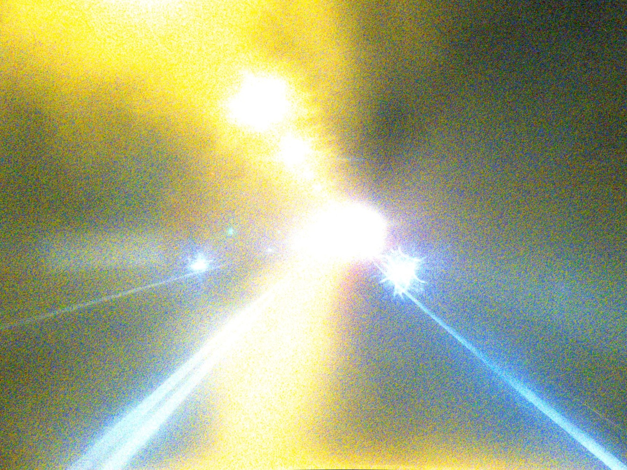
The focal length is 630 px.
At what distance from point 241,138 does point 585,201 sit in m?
17.6

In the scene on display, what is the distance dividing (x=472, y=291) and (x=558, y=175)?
17.0ft

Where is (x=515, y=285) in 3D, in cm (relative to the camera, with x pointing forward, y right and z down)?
(1235, 399, 95)

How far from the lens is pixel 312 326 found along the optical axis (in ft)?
34.3

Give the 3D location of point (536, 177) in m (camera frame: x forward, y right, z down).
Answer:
(11.36, 4.07, -1.00)

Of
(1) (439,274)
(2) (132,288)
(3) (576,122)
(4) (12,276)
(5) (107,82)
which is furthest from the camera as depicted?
(1) (439,274)

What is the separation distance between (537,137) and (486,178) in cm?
425

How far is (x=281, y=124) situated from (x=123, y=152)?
685 centimetres

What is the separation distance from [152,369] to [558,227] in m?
6.75

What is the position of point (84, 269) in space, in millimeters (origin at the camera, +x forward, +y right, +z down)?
(21213, -7522, 1072)

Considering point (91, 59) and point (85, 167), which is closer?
point (91, 59)

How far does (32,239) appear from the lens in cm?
1954

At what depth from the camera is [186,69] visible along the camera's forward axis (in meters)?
14.5

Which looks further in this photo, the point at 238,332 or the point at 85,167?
the point at 85,167

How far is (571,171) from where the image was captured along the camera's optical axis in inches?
380

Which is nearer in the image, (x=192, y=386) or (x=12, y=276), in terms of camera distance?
(x=192, y=386)

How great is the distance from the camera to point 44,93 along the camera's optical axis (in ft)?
54.2

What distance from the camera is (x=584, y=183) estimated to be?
9.31 meters

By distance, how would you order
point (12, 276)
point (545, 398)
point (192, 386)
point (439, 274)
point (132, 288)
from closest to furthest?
1. point (545, 398)
2. point (192, 386)
3. point (132, 288)
4. point (12, 276)
5. point (439, 274)

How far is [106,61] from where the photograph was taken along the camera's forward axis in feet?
44.4

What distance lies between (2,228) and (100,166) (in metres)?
7.03

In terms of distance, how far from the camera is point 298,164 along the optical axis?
3350 cm

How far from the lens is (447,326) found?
34.7 feet
